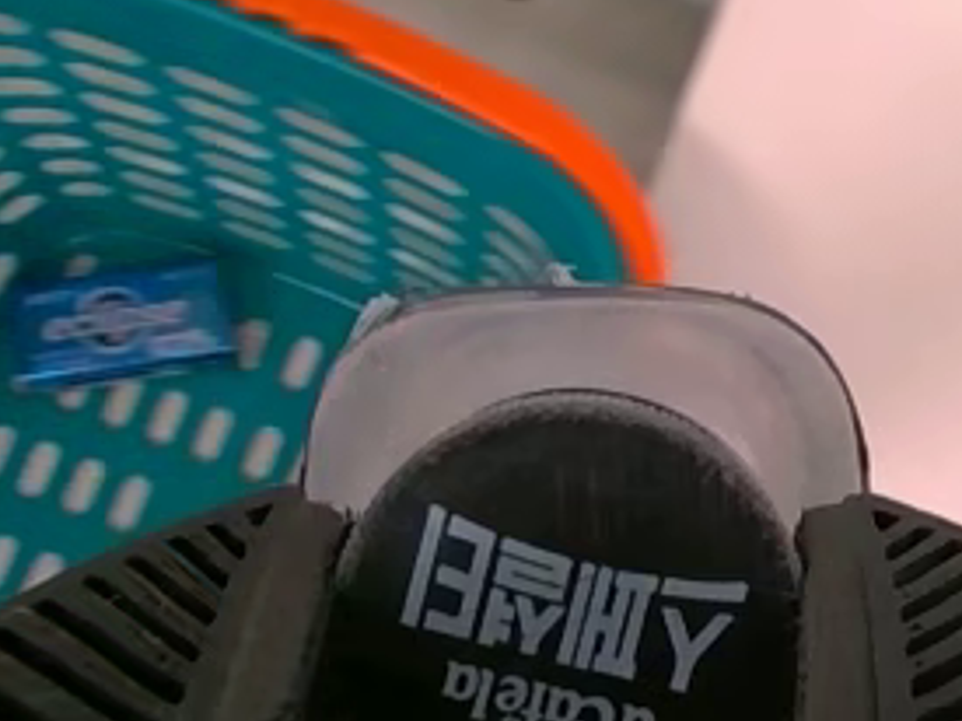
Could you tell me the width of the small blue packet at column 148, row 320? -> About 1.6 inches
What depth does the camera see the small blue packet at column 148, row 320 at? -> About 19.5 inches
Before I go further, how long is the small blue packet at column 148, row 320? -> About 3.0 inches
